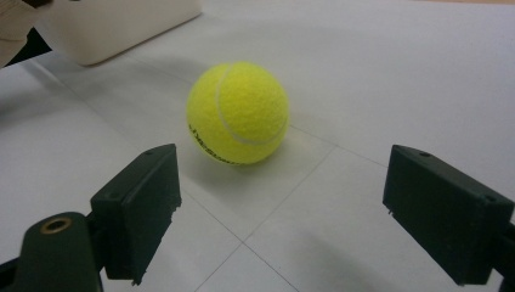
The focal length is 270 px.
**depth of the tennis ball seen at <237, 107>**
Roughly 14.0 centimeters.

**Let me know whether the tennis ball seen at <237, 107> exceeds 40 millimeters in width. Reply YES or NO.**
YES.

